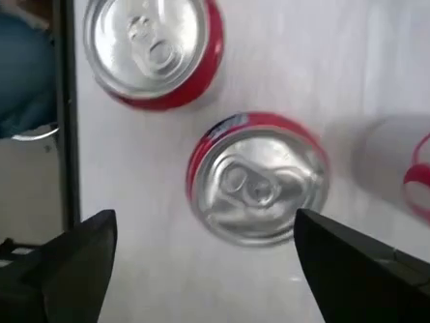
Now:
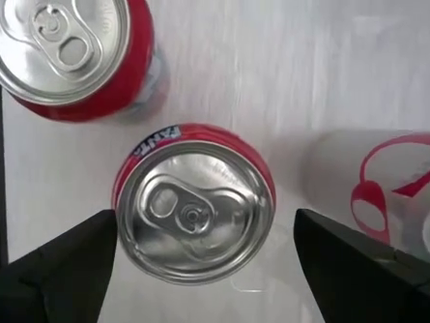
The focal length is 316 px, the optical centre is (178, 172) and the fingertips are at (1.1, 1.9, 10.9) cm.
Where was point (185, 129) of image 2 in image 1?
[252, 116]
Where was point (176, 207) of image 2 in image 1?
[244, 183]
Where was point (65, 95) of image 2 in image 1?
[151, 89]
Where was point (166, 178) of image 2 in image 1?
[235, 159]
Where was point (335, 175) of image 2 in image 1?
[388, 158]
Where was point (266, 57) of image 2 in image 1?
[319, 49]
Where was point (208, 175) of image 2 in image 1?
[271, 157]
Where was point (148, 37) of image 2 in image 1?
[219, 39]
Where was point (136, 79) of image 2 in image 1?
[209, 75]
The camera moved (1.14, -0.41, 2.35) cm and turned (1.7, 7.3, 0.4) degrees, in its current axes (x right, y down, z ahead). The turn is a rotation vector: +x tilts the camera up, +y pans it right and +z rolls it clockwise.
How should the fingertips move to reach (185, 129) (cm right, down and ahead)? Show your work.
Match in image 1: (252, 116)
Lens distortion: small
Without the rotation = (252, 116) rotated by (-1.7, -7.3, -0.4) degrees = (210, 126)
Shift in x = 210 - 185 = 25 px
Pixels from centre = 210 - 178 = 32 px
Depth = (focal length · move right - pixels from centre · move ahead) / shift = (316 · 1.14 - 32 · 2.35) / 25 = (360.24 - 75.2) / 25 = 285.04 / 25 = 11.4 cm
Right of the camera = (x - centre x) · depth / focal length = (185 - 178) · 11.4 / 316 = 0.3 cm
Down from the camera = (y - centre y) · depth / focal length = (129 - 172) · 11.4 / 316 = -1.6 cm
Offset = (right, down, depth) - fingertips = (0.3, -1.6, 11.4) - (1.1, 1.9, 10.9) = (-0.8, -3.5, 0.5) cm
Is that point where the fingertips would close? no
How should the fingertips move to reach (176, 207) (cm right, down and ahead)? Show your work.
Match in image 1: (244, 183)
Lens distortion: small
Without the rotation = (244, 183) rotated by (-1.7, -7.3, -0.4) degrees = (203, 192)
Shift in x = 203 - 176 = 27 px
Pixels from centre = 203 - 178 = 25 px
Depth = (focal length · move right - pixels from centre · move ahead) / shift = (316 · 1.14 - 25 · 2.35) / 27 = (360.24 - 58.75) / 27 = 301.49 / 27 = 11.2 cm
Right of the camera = (x - centre x) · depth / focal length = (176 - 178) · 11.2 / 316 = -0.1 cm
Down from the camera = (y - centre y) · depth / focal length = (207 - 172) · 11.2 / 316 = 1.2 cm
Offset = (right, down, depth) - fingertips = (-0.1, 1.2, 11.2) - (1.1, 1.9, 10.9) = (-1.2, -0.7, 0.3) cm
Is that point where the fingertips would close? yes
